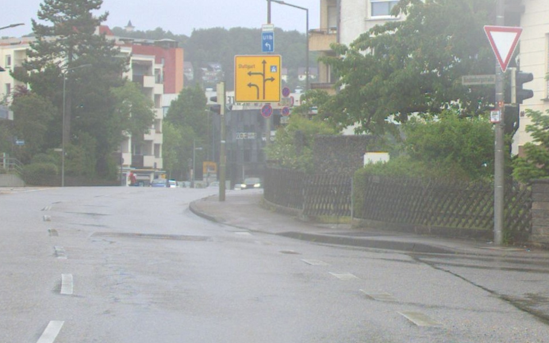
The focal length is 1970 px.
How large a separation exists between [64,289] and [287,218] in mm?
19495

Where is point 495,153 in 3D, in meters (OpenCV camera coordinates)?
(4.08, -0.33, 36.31)

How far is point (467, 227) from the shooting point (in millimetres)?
33181

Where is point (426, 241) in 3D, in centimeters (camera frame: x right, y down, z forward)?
(243, 111, 3130)

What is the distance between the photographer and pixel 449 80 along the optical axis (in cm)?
4222

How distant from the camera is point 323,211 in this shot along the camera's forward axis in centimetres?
3915

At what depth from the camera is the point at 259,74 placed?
6262cm

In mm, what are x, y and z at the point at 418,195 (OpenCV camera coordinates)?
(2529, 423, 34625)

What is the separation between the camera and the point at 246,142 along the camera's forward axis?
62531 millimetres

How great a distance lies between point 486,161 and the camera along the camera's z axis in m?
36.2

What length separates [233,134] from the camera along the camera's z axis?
62571 millimetres

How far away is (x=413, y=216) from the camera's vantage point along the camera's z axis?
1362 inches

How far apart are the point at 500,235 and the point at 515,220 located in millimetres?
691

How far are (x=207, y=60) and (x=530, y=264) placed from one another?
119 feet

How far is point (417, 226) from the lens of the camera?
33975 mm
